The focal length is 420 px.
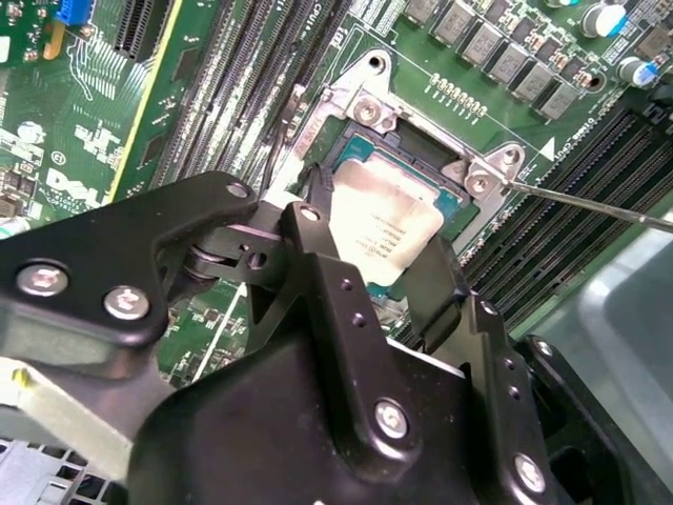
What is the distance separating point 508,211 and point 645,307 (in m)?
0.059

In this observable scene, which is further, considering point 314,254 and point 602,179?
point 602,179

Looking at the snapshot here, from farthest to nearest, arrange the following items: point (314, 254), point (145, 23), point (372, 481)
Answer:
point (145, 23) → point (314, 254) → point (372, 481)

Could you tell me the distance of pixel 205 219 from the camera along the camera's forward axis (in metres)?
0.096

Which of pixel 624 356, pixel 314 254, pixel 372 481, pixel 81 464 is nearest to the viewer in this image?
pixel 372 481

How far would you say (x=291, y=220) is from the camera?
112 mm

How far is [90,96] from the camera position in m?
0.141

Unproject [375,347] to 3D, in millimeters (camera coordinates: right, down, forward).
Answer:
(8, 18, 78)

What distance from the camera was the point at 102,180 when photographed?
15.7 centimetres

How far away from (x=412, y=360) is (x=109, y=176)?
13.2 centimetres

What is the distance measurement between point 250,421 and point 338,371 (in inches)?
0.65

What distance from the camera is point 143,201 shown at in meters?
0.090

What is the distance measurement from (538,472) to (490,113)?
0.354ft

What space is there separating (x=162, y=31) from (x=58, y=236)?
89 millimetres

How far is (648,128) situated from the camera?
0.135 metres

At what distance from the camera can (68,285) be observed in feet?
0.209

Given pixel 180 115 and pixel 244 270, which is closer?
pixel 244 270

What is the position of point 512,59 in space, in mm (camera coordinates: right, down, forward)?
(53, -57, 124)

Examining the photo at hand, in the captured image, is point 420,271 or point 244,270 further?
point 420,271

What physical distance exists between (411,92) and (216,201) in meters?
0.075

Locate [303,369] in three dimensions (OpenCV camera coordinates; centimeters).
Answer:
(-0.6, 2.1, 7.4)

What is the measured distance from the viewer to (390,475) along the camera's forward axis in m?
0.062

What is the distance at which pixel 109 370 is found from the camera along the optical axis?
6.3 cm
